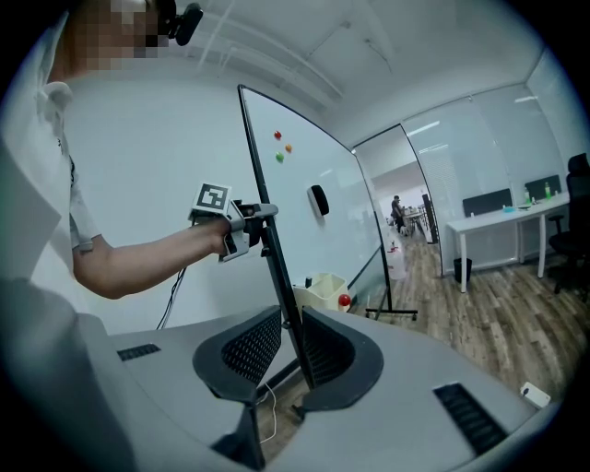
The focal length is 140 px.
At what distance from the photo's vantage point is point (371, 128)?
5.652 ft

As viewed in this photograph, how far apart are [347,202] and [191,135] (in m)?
1.159

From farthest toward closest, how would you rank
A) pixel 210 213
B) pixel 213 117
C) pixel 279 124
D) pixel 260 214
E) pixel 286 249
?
pixel 213 117 > pixel 279 124 > pixel 286 249 > pixel 260 214 > pixel 210 213

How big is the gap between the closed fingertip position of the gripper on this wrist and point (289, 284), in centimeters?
24.7

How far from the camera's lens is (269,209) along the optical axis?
1.062 ft

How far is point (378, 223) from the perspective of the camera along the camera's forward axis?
1.267 metres

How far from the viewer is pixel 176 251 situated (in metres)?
0.194

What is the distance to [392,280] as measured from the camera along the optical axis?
1954mm

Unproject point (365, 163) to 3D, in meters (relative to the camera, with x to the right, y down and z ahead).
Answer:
(1.200, -1.208, 2.051)

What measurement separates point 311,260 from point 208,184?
34.4 cm

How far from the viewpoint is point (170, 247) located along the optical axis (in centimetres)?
18.8

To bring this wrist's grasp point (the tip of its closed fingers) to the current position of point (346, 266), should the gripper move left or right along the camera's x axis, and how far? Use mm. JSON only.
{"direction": "right", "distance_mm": 242}

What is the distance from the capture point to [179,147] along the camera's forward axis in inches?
26.55

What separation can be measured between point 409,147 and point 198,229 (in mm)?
2616

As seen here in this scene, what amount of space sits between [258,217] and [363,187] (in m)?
1.148

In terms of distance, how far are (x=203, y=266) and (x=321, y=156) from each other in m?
0.879

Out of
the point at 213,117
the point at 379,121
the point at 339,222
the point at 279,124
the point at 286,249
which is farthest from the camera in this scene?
the point at 379,121

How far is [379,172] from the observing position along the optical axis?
6.474ft

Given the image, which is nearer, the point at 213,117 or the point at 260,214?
the point at 260,214

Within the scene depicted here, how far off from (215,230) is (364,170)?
2542 mm

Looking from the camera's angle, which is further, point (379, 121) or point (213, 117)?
point (379, 121)

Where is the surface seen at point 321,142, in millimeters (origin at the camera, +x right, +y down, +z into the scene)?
(151, -518, 687)

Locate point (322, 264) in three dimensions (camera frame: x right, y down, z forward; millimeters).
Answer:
(98, 101, 476)

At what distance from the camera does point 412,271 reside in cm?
194.6

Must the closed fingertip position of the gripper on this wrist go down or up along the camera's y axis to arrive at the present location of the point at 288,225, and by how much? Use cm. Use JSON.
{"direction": "up", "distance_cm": 8.1}

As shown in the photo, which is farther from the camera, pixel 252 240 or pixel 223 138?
pixel 223 138

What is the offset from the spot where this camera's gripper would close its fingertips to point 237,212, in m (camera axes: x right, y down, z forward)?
(-0.107, -0.099, 0.159)
